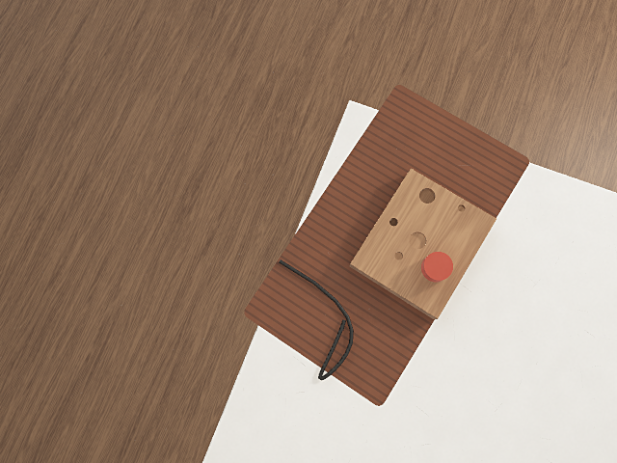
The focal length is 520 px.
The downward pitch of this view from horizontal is 78°.
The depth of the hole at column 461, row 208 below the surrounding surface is 6 mm.
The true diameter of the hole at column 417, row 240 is 27 mm.
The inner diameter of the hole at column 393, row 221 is 13 mm.
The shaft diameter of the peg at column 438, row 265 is 44 mm.
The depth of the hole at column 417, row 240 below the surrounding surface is 5 mm.
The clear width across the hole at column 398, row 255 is 13 mm.
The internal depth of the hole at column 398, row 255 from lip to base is 5 mm.
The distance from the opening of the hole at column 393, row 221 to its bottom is 18 mm.
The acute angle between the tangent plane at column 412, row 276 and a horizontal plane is 0°.
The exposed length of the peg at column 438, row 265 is 25 mm.
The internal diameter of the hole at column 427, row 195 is 26 mm.
